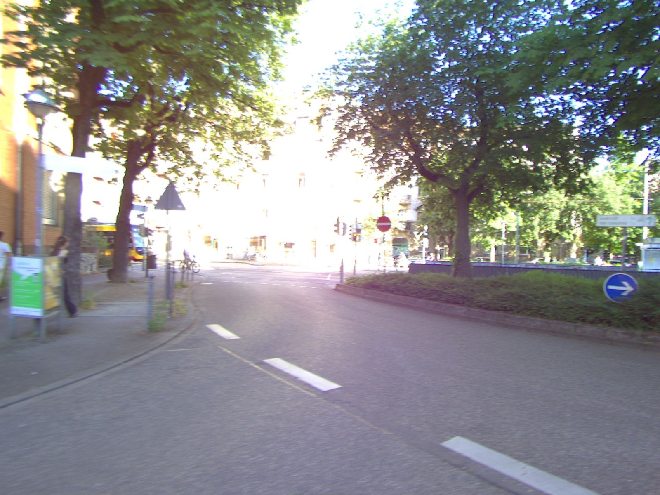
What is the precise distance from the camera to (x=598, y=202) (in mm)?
40191

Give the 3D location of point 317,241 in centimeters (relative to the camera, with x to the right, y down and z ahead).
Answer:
(-147, -63, 4852)

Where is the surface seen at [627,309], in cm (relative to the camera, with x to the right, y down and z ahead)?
(583, 117, 795)

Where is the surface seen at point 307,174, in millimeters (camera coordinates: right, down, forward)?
(-2775, -8461, 49115)

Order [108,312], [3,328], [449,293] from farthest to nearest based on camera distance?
[449,293]
[108,312]
[3,328]

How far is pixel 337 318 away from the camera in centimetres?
897

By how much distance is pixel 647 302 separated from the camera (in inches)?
297

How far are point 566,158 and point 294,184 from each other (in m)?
39.4

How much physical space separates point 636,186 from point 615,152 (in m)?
35.3

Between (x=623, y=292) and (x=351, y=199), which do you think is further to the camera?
(x=351, y=199)

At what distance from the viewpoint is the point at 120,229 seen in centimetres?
1536

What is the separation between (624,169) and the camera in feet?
137

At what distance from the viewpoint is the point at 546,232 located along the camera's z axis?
43.6 meters

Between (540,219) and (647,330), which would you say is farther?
(540,219)

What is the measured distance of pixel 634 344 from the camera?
7311 millimetres

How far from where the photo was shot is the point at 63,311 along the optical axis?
7920 millimetres

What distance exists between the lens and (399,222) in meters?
49.4

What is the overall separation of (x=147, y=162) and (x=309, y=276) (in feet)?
33.5

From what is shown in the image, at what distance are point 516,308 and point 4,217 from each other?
1583 cm

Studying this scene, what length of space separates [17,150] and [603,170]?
4837 cm

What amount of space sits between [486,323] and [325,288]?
27.6 feet

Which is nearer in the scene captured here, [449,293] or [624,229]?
[449,293]

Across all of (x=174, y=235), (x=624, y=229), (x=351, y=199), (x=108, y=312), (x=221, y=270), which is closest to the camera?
(x=108, y=312)
